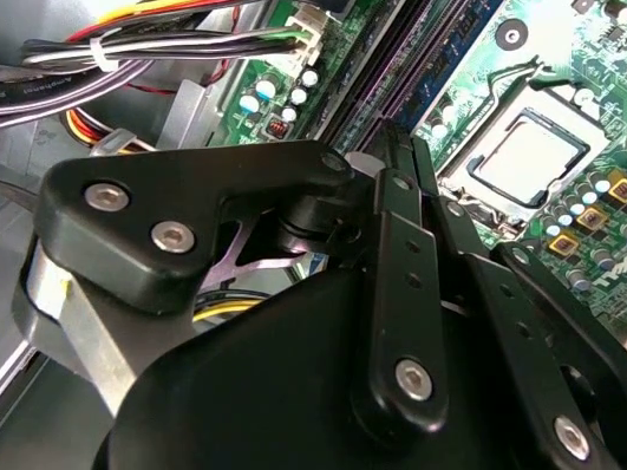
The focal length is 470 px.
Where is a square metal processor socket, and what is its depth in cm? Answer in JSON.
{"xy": [535, 144], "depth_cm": 19.4}
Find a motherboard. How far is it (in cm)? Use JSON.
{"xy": [543, 39], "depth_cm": 17.5}
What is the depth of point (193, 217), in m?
0.08
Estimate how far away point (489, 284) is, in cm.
9.6
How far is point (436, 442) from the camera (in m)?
0.07
